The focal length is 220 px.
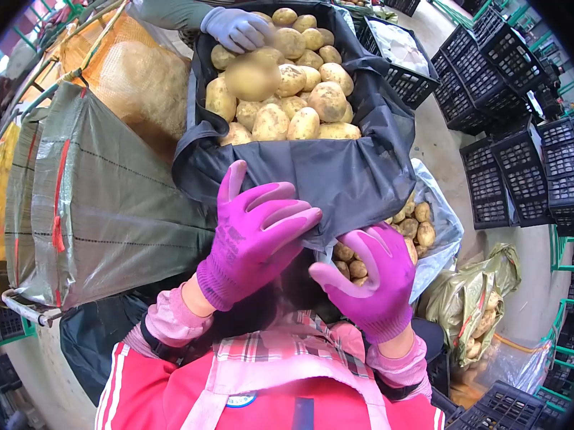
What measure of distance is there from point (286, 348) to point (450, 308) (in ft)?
2.03

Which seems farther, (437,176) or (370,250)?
(437,176)

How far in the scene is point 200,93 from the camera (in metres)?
0.33

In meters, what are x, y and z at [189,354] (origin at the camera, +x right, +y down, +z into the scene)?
(-0.146, 0.208, 0.258)

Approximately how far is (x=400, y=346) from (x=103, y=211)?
1.451 ft

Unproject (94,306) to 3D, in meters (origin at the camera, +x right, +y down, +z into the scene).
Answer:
(-0.670, 0.303, 0.496)

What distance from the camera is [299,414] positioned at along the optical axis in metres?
0.16

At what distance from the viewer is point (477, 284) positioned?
18.99 inches

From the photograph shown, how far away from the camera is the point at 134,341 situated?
0.23 meters

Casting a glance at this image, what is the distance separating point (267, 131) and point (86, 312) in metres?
0.85

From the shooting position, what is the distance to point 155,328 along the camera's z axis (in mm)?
231

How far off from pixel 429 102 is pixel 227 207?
1.46 meters

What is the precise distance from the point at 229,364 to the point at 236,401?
0.05 meters

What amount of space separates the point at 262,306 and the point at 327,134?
389 mm

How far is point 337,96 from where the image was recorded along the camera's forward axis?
0.34 m

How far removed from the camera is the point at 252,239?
200 mm

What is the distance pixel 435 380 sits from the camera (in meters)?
0.61

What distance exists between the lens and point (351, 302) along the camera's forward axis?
0.19 meters

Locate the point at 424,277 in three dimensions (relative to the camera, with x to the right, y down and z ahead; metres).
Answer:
(0.446, 0.191, 0.586)
